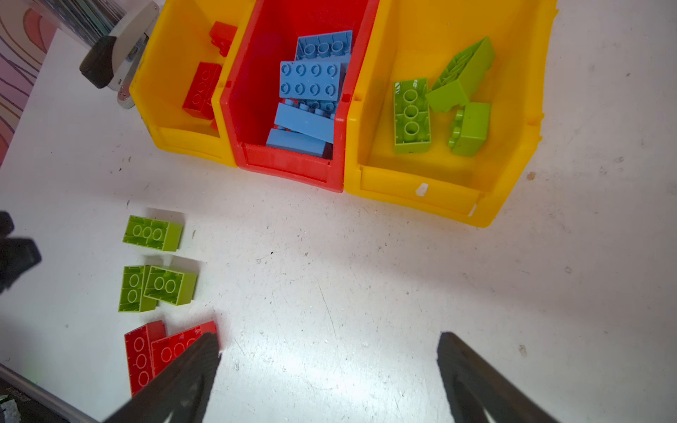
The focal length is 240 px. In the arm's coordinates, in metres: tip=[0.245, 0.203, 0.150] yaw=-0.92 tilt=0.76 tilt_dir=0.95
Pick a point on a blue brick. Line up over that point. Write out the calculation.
Blue brick: at (294, 118)
Spot straight below the gripper: (363, 304)
Offset right in the image ≈ -0.052 m
Offset up in the image ≈ 0.161 m
Image right, in the arm's axes = (cos(yaw), sin(yaw)) = (cos(-0.92), sin(-0.92)) = (0.606, -0.796)
Image up, in the arm's axes = (-sin(yaw), cos(yaw)) = (0.796, 0.606)
Move = offset right × image right + offset up × image up = -0.052 × (0.606, -0.796) + 0.161 × (0.796, 0.606) = (0.097, 0.139) m
New position = tip + move = (0.245, 0.203) + (0.097, 0.139) = (0.342, 0.342) m
Distance to move = √(0.097² + 0.139²) = 0.169 m
Lined up to begin with (within 0.02 m)? 0.169 ≥ 0.02, so no
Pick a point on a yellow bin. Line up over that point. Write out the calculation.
Yellow bin: at (450, 185)
Spot straight below the gripper: (363, 304)
Offset right in the image ≈ 0.075 m
Offset up in the image ≈ 0.087 m
Image right, in the arm's axes = (cos(yaw), sin(yaw)) = (cos(-0.92), sin(-0.92)) = (0.606, -0.796)
Image up, in the arm's axes = (-sin(yaw), cos(yaw)) = (0.796, 0.606)
Move = offset right × image right + offset up × image up = 0.075 × (0.606, -0.796) + 0.087 × (0.796, 0.606) = (0.115, -0.007) m
New position = tip + move = (0.245, 0.203) + (0.115, -0.007) = (0.360, 0.196) m
Distance to move = √(0.115² + (-0.007)²) = 0.115 m
Lined up to begin with (within 0.02 m)? 0.115 ≥ 0.02, so no
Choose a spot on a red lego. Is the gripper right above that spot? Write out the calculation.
Red lego: at (198, 99)
Spot straight below the gripper: (363, 304)
Offset right in the image ≈ -0.192 m
Offset up in the image ≈ 0.225 m
Image right, in the arm's axes = (cos(yaw), sin(yaw)) = (cos(-0.92), sin(-0.92)) = (0.606, -0.796)
Image up, in the arm's axes = (-sin(yaw), cos(yaw)) = (0.796, 0.606)
Move = offset right × image right + offset up × image up = -0.192 × (0.606, -0.796) + 0.225 × (0.796, 0.606) = (0.063, 0.289) m
New position = tip + move = (0.245, 0.203) + (0.063, 0.289) = (0.308, 0.492) m
Distance to move = √(0.063² + 0.289²) = 0.296 m
Lined up (within 0.02 m)? 0.296 ≥ 0.02, so no
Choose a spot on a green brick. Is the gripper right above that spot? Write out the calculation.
Green brick: at (455, 87)
Spot straight below the gripper: (363, 304)
Offset right in the image ≈ 0.087 m
Offset up in the image ≈ 0.164 m
Image right, in the arm's axes = (cos(yaw), sin(yaw)) = (cos(-0.92), sin(-0.92)) = (0.606, -0.796)
Image up, in the arm's axes = (-sin(yaw), cos(yaw)) = (0.796, 0.606)
Move = offset right × image right + offset up × image up = 0.087 × (0.606, -0.796) + 0.164 × (0.796, 0.606) = (0.183, 0.030) m
New position = tip + move = (0.245, 0.203) + (0.183, 0.030) = (0.428, 0.233) m
Distance to move = √(0.183² + 0.030²) = 0.185 m
Lined up (within 0.02 m)? 0.185 ≥ 0.02, so no
